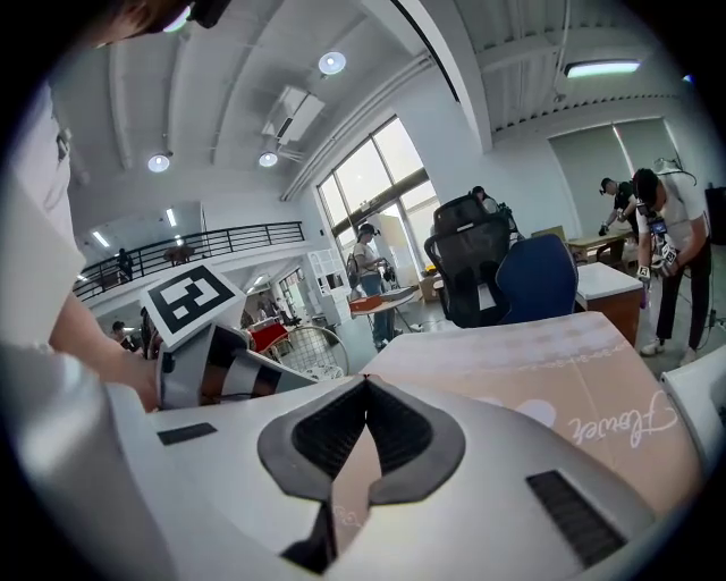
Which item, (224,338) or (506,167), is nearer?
(224,338)

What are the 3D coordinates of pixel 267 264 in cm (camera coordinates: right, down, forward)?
(-340.4, -92.0, 542.0)

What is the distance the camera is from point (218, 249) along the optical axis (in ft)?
13.174

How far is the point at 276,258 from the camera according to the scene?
520.2 centimetres

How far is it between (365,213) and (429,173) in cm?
205.2

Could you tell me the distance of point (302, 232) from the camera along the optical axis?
610.4cm

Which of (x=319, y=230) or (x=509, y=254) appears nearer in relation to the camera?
(x=509, y=254)

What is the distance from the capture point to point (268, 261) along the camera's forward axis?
16.637 ft

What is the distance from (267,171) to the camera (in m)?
4.984

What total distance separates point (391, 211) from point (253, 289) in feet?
18.132

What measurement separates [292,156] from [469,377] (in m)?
6.533

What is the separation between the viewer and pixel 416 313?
9.502 feet

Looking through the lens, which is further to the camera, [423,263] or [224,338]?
[423,263]

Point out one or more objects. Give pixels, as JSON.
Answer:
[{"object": "tablecloth", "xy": [545, 375]}]

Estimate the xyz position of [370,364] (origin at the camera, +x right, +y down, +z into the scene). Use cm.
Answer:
(1.4, 21.6, 48.1)

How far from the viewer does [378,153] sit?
380.2 centimetres

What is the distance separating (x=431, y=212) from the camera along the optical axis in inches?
142.67

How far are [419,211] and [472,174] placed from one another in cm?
147.4
